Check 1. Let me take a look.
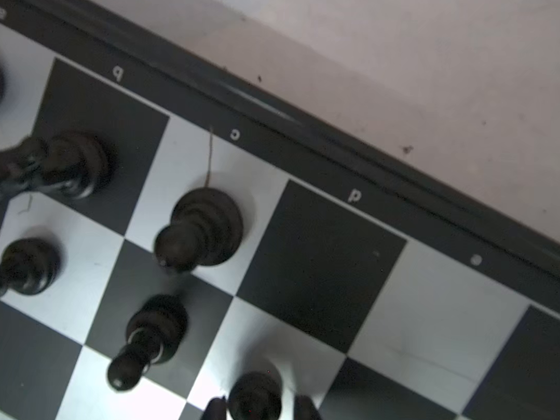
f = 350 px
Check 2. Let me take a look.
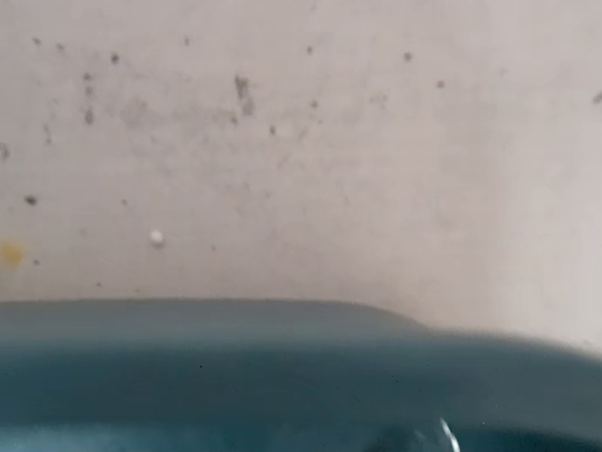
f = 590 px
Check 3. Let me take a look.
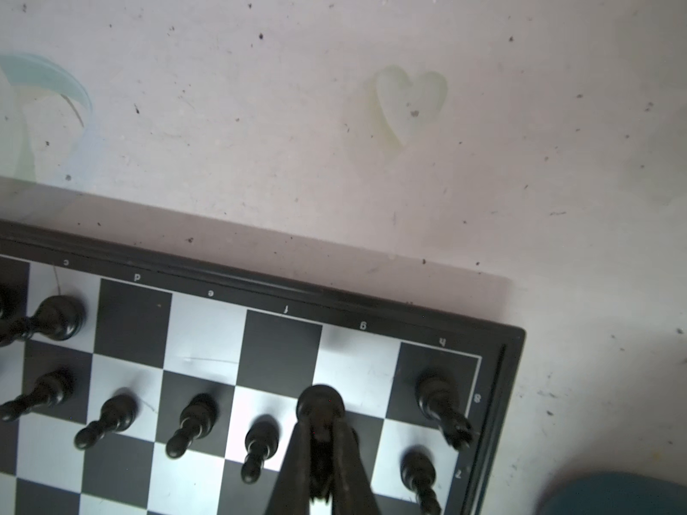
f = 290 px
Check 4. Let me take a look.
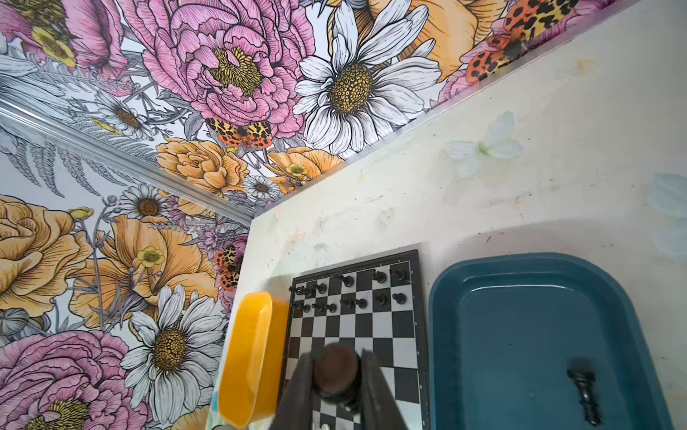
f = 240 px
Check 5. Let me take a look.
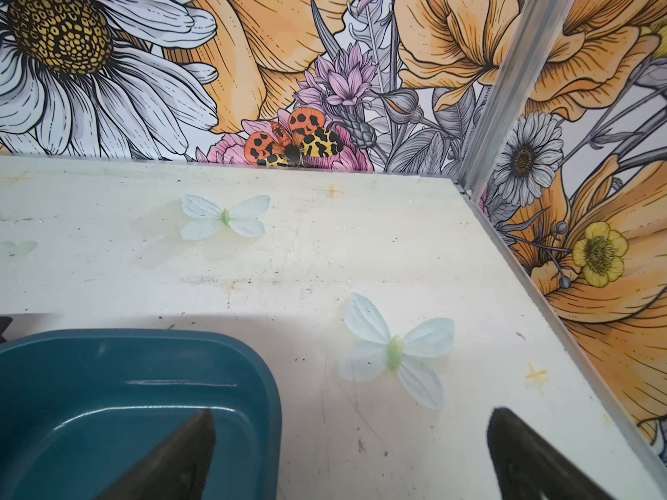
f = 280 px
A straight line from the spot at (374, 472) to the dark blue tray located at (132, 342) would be sixteen centimetres long.
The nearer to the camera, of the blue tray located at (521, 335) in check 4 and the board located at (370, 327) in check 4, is the blue tray.
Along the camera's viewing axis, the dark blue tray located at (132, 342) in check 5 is sixteen centimetres out.
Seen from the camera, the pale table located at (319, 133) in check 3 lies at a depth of fifteen centimetres.
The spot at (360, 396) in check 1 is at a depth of ten centimetres.
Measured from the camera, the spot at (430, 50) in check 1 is eleven centimetres away.
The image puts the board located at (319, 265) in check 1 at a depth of ten centimetres.
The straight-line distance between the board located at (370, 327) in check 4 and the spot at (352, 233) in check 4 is nineteen centimetres.
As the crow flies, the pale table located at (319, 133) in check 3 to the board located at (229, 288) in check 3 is eight centimetres.
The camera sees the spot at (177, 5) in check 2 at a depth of ten centimetres.
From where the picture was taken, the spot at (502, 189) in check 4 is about thirty-five centimetres away.
